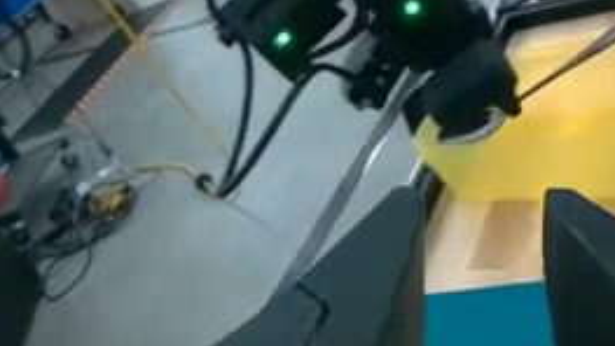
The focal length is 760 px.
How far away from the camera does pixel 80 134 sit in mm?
3806

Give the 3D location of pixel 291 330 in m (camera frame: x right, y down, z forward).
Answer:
(-0.001, 0.013, 0.067)

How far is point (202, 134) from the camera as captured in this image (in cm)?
321.8

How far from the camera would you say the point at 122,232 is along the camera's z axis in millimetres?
2904

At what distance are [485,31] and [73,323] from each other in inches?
90.90

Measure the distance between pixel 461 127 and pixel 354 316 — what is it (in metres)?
0.47

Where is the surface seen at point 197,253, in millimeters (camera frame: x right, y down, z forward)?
(-337, 248, 2533)

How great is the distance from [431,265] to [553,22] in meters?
0.33

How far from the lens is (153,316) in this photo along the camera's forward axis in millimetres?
2382

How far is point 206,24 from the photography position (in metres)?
4.28

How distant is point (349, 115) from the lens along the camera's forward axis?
2722mm

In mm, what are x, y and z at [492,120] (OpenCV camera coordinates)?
(130, -37, 519)

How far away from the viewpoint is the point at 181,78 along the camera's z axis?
3.82 meters

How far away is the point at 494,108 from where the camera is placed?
51.5 centimetres

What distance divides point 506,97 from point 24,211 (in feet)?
10.11

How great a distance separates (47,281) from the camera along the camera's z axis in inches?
114.60

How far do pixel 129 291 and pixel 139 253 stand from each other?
0.19 metres

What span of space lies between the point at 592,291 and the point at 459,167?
0.51 metres
